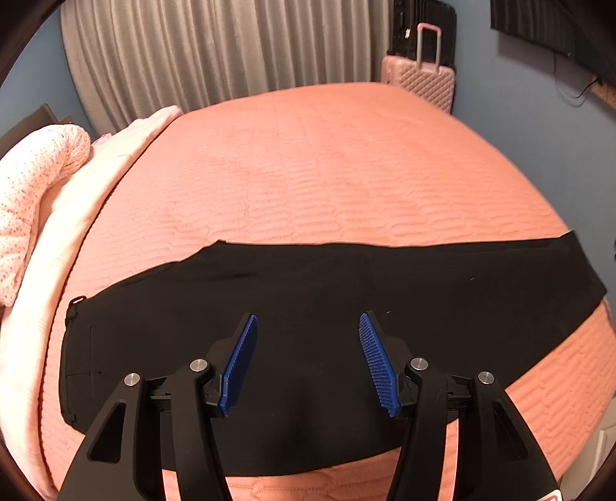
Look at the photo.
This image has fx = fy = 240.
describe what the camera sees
A pair of black trousers is laid out on a bed with a pink quilted cover, with two blue-padded gripper fingers in front, and curtains and suitcases in the background.

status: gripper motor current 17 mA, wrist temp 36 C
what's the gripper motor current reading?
The gripper motor current is 17 mA.

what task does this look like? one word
Folding

Give me the range from the camera to the spot at pixel (234, 454).
approx. 13.6 cm

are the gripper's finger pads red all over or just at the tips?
Neither, the pads are blue.

Okay, the spot at pixel (417, 200) versus the salmon-pink bed at (308, 165): which one's closer to the camera?
the spot at pixel (417, 200)

